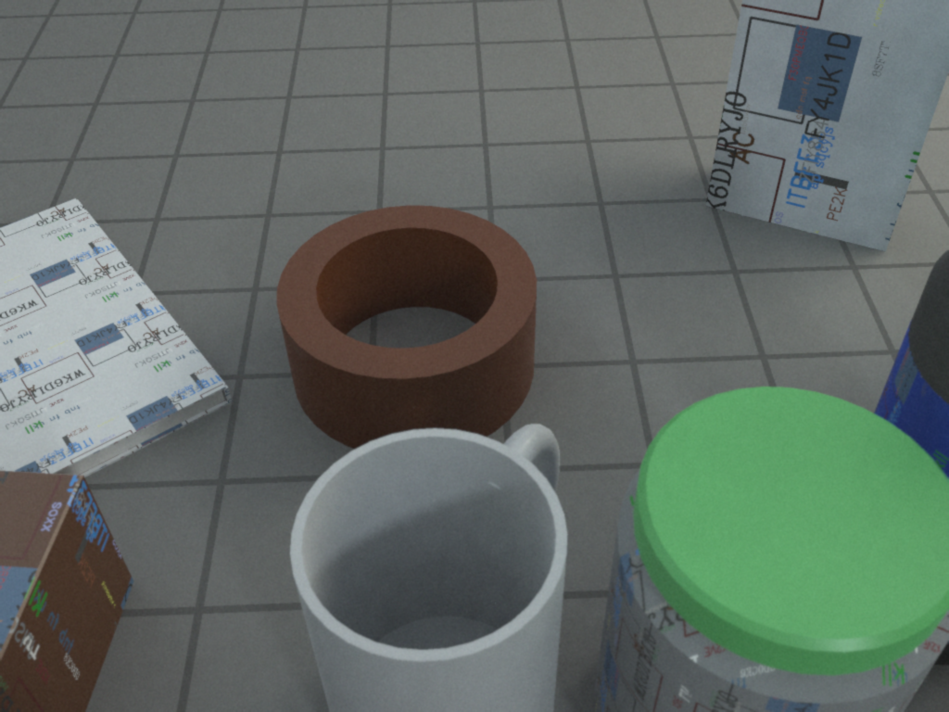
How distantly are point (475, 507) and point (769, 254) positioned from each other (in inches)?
10.34

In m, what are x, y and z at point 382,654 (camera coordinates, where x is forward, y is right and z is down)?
(0.244, -0.022, 0.072)

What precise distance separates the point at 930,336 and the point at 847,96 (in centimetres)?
21.7

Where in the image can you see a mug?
(436, 573)

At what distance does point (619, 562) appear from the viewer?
267 millimetres

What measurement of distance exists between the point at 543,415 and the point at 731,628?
0.207 metres

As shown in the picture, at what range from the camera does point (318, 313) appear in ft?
1.349

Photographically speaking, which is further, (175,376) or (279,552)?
(175,376)

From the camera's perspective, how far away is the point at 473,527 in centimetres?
32.0

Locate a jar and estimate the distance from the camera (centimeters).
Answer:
(777, 562), 24.0 centimeters

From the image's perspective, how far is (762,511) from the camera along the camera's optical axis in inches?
9.86

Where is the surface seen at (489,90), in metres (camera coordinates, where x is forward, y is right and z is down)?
(0.621, 0.009, -0.163)

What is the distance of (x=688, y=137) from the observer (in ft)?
1.905

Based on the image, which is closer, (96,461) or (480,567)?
(480,567)

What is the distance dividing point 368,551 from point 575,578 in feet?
0.312

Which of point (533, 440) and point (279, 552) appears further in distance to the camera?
point (279, 552)

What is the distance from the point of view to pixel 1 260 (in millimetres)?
497

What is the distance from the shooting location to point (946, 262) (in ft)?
0.931

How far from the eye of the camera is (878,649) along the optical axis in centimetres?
22.7
